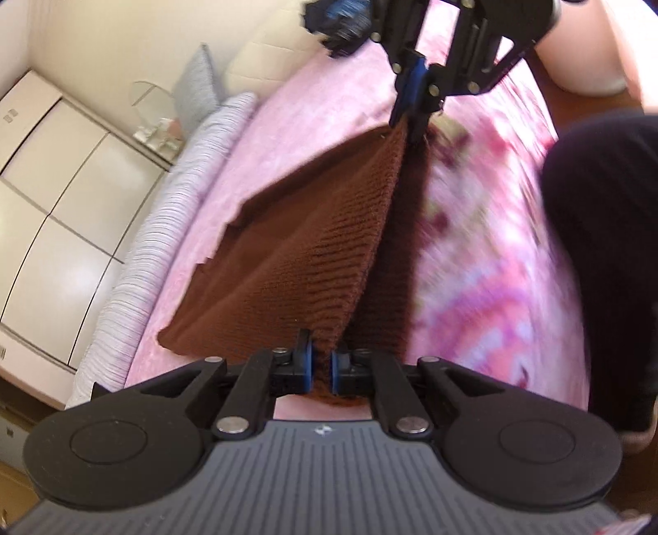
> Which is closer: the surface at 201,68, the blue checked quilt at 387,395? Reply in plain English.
The camera can't see the blue checked quilt from here.
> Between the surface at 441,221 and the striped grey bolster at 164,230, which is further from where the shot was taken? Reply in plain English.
Looks like the striped grey bolster at 164,230.
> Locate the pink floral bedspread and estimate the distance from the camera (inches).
485,263, 6 inches
